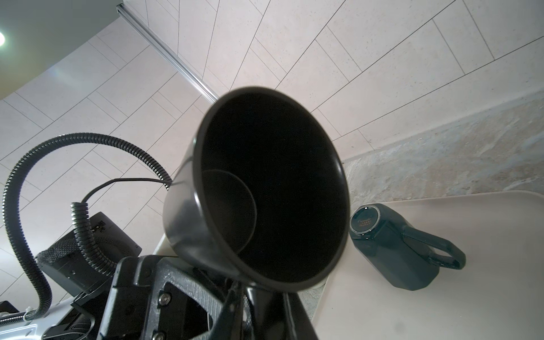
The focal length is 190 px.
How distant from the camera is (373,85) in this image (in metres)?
0.457

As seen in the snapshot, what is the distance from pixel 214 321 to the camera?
100 mm

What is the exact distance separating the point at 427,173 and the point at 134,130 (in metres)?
0.920

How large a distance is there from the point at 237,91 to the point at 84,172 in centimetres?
84.2

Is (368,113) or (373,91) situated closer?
(373,91)

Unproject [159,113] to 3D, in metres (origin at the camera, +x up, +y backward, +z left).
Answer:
(0.255, -0.782, 0.427)

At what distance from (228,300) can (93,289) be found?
19.4 cm

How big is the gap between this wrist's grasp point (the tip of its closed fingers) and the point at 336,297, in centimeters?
34.9

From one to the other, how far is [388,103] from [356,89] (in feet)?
0.270

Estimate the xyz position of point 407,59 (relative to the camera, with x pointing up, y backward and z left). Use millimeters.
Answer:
(229, -389, -293)

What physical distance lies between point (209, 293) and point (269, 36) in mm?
603

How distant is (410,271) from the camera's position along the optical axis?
267 millimetres

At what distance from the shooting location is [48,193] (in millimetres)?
620

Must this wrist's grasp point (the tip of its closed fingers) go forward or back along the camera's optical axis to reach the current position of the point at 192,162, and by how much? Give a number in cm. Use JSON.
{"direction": "back", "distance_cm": 3.4}

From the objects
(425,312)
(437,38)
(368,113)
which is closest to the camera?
(425,312)

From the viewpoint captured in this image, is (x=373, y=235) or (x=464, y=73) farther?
(x=464, y=73)

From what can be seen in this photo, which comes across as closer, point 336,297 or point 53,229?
point 336,297

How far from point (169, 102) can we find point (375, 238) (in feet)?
2.821

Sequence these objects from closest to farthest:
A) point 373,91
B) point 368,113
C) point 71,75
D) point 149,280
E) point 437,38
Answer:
point 149,280, point 437,38, point 373,91, point 368,113, point 71,75

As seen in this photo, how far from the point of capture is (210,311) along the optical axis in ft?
0.341

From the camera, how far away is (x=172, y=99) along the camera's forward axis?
81.1 centimetres

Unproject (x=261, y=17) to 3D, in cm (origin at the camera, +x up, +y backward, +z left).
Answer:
(40.3, -50.6, 0.4)

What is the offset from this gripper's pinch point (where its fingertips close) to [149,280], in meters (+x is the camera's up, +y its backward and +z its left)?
(-0.023, -0.056, 0.091)

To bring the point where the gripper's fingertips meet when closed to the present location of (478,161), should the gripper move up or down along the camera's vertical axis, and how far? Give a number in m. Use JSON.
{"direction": "up", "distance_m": 0.081}

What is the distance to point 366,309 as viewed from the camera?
314mm

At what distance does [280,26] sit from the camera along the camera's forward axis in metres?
0.492

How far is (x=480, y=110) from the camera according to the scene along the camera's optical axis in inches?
14.75
